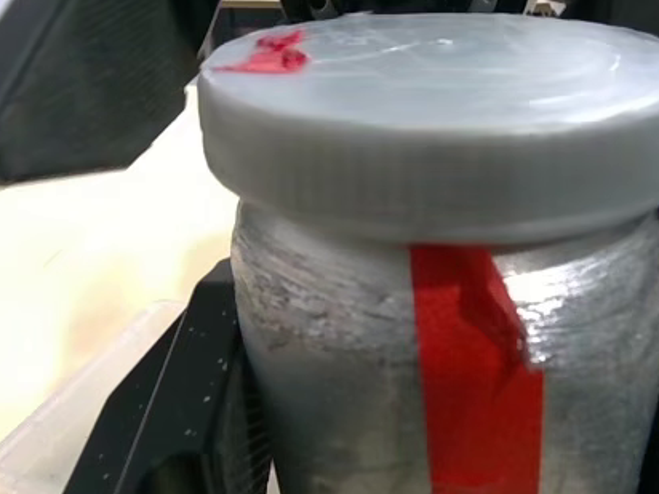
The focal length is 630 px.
(1) I need to know: is the spot at pixel (x=18, y=237) over 38 inches from the camera?
Solution: no
(2) How far is the spot at pixel (x=11, y=395) from me, looking through this camera (inches)? Digits only.
Solution: 11.8
(3) How far off is the spot at pixel (x=151, y=363) from whoever took this picture (inches)? Digits only.
Solution: 2.7
(4) From this vantage point, how far off is the spot at pixel (x=439, y=10) (inches)? Digits only.
Solution: 5.0
(5) Camera-to-spot at pixel (x=111, y=162) range (inches)? Digits only.
Solution: 3.3
(6) Estimate the camera's range to the spot at pixel (x=413, y=8). Use inches. Digits only.
Solution: 5.0
(7) depth from camera for the spot at pixel (x=347, y=488)
Use inches. Digits only.
Solution: 2.6
(8) Kindly provide the distance between the spot at pixel (x=151, y=363) and the spot at pixel (x=111, y=162). Use inches. Digits only.
Solution: 1.2
